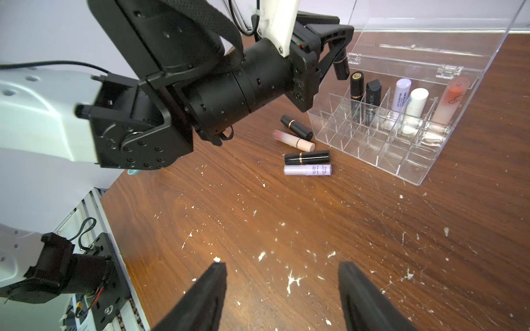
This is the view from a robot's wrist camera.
Please report the distance between the fingertips and the black lipstick located at x=341, y=70. A rough figure will do.
Answer: 273 mm
Along the tool's pointing axis, how far past the tip is the organizer located at x=381, y=165? A rough figure will do.
Answer: 198 mm
Does reaching the organizer located at x=381, y=165 mean moving the hand left or right?
Answer: Right
